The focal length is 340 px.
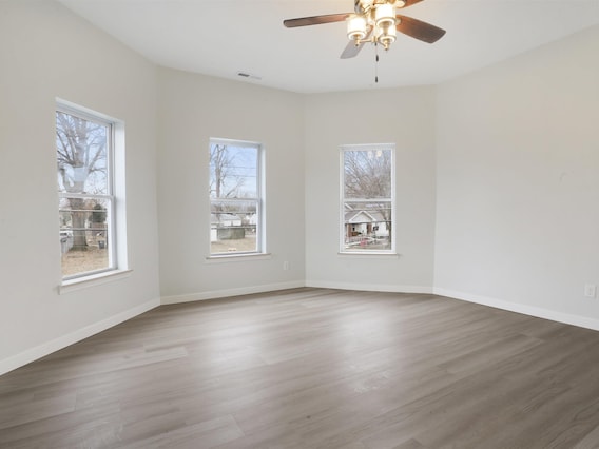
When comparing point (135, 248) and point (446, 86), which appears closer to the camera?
point (135, 248)

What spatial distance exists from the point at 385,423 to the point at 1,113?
3.21 metres

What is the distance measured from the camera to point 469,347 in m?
2.89

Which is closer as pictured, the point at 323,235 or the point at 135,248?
the point at 135,248

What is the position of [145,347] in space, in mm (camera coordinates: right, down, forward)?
(-1324, 1053, 2860)

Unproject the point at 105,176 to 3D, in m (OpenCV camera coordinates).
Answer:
(-2.02, -0.50, 3.48)

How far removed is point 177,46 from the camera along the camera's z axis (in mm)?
3496

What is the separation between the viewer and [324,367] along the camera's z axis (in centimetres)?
249

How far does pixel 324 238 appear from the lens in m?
4.99

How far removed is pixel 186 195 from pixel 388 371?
122 inches

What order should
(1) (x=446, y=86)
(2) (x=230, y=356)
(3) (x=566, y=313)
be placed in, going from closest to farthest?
(2) (x=230, y=356) → (3) (x=566, y=313) → (1) (x=446, y=86)

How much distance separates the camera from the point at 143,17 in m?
2.97

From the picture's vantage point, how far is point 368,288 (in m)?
4.90

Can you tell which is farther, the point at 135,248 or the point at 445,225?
the point at 445,225

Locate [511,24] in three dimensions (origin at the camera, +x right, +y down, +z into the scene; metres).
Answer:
(1.96, -1.84, 3.13)

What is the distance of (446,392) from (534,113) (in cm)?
319

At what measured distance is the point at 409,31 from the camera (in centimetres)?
240

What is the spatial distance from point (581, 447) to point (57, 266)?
144 inches

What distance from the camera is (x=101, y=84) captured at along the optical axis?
10.6 ft

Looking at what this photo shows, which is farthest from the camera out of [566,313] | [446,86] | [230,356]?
[446,86]

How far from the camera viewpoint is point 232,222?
4629mm

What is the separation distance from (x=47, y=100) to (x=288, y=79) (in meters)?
2.69

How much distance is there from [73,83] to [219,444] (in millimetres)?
3079
